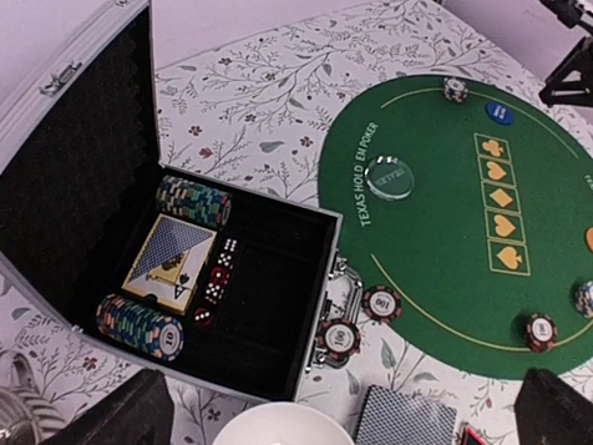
Operator: To set a sponge in the same half of the image as the part of the case located at column 54, row 185, should the robot put it in the right or left half?
Robot: left
Operator: Suppose the picture is shown in a mirror. Does the case located at column 54, row 185 then appear on the left?
Robot: no
